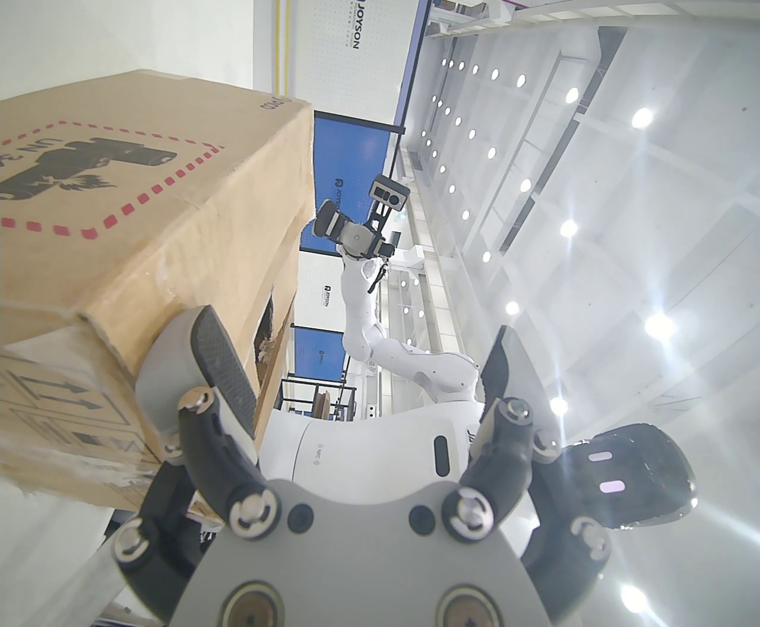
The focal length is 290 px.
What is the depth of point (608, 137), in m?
3.742
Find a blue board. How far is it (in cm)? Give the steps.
Location: (320, 355)
Edge pixels: (295, 352), (344, 358)
Size in pixels = √((344 - 295)² + (358 - 352)²) = 49 px
Actual size ≈ 77.5 cm
Depth = focal length × actual size / size in pixels = 290 × 77.5 / 49 = 458.7 cm
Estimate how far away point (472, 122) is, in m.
6.079
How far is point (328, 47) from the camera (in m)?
2.196
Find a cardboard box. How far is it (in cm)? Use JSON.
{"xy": [151, 196], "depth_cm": 9.4}
